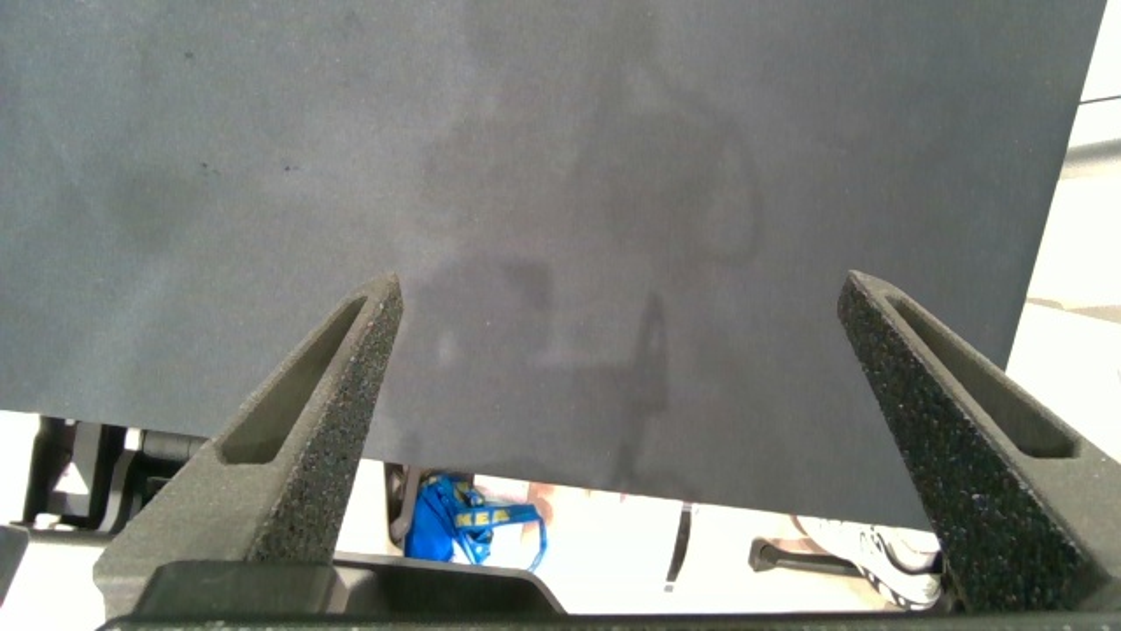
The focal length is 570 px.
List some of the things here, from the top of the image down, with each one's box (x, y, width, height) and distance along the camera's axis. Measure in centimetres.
1. black metal equipment: [95, 272, 1026, 357]; 7.2 cm
2. black metal equipment: [19, 417, 186, 125]; 74.8 cm
3. blue fabric bag: [405, 473, 141, 98]; 96.9 cm

